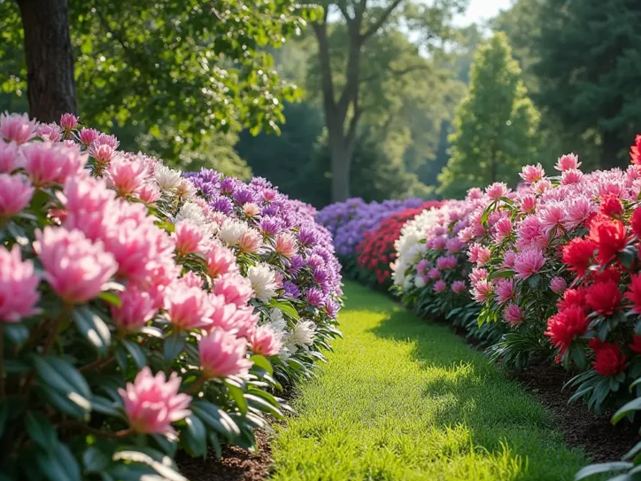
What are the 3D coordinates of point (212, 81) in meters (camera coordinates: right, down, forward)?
(-1.42, -2.12, 8.98)

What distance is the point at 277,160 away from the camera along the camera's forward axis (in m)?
32.7

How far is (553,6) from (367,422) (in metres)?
20.3

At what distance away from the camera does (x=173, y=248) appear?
2391 mm

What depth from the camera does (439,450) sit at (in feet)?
9.66

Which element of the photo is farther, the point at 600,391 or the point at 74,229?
the point at 600,391

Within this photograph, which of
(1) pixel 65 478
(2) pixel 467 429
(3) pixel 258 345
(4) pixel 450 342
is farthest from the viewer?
(4) pixel 450 342

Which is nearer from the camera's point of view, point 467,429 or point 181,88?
point 467,429

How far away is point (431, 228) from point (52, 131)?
4961 millimetres

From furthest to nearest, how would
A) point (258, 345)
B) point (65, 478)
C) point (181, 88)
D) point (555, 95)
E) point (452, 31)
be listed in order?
point (452, 31) → point (555, 95) → point (181, 88) → point (258, 345) → point (65, 478)

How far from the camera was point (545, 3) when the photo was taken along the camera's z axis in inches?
821

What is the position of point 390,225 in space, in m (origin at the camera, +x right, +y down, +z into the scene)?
(1.18, -0.26, 11.22)

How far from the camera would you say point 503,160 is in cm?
2053

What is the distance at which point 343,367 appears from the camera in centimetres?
478

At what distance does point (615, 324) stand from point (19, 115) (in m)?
2.62

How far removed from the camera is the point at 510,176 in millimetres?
20795

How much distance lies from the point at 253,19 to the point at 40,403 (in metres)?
7.34

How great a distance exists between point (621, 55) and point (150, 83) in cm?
1515

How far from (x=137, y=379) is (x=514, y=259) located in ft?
8.86

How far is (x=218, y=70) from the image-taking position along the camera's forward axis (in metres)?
9.33

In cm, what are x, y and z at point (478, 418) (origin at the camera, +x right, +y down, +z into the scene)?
(83, 94, 343)

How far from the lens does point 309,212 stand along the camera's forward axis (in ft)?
24.3
